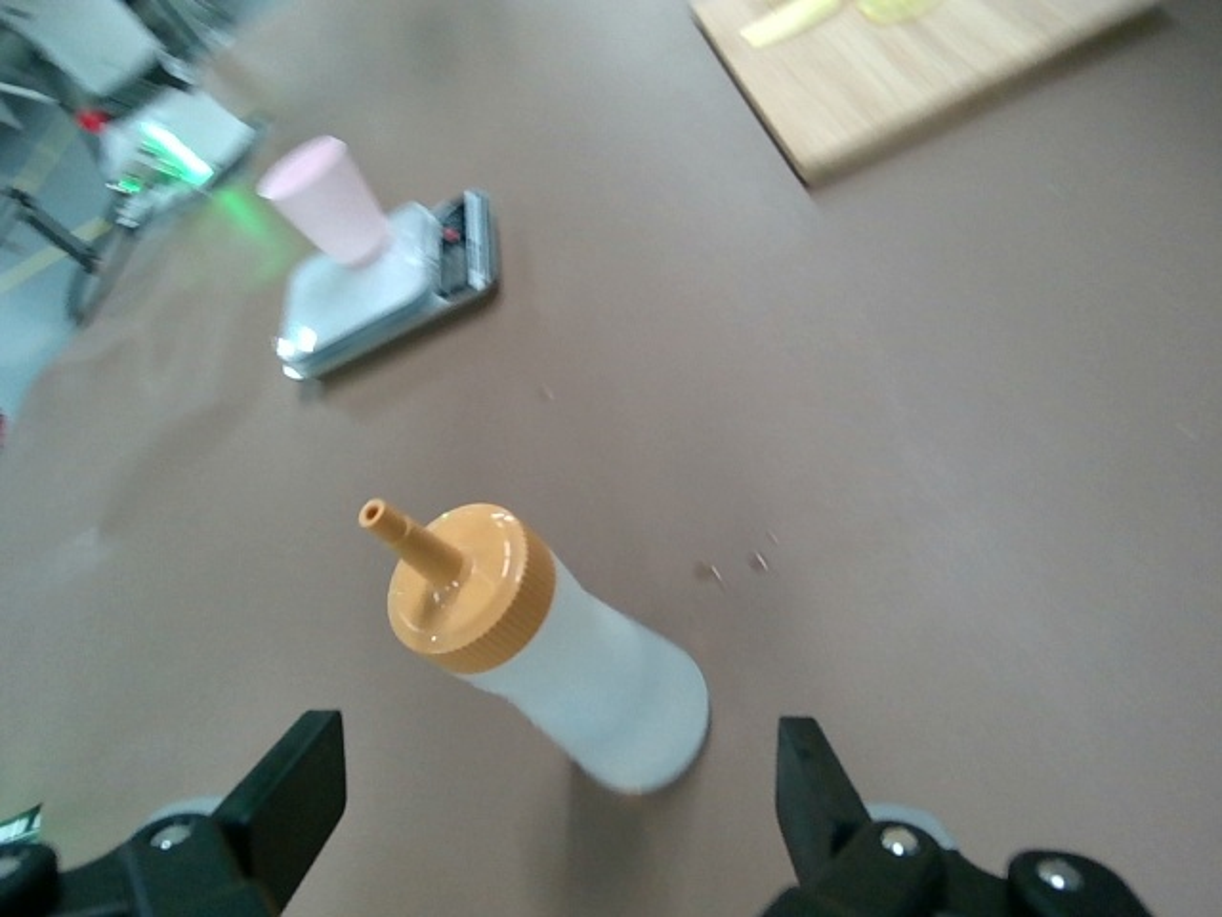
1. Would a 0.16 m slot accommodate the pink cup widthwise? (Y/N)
Y
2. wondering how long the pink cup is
0.108 m
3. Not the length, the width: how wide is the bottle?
0.047 m
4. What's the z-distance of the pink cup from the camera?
0.587 m
